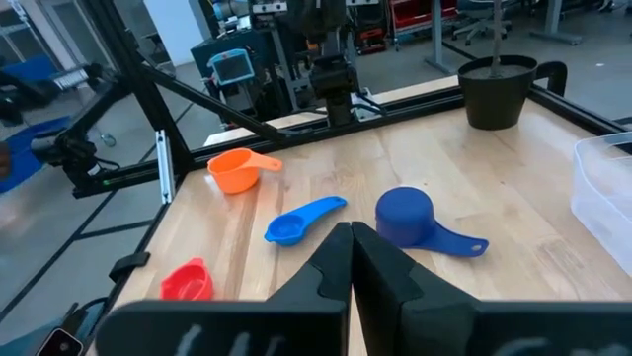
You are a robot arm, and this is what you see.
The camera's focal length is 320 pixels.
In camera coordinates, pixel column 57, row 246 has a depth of 202 cm.
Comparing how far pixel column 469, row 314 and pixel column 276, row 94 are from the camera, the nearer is pixel column 469, row 314.
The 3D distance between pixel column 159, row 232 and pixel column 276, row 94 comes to 227 cm.
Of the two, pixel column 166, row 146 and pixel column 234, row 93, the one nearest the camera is pixel column 166, row 146.
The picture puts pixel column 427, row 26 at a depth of 359 cm.
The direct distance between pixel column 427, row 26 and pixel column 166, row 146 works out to 373 cm.
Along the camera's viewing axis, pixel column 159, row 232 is 53 cm out.
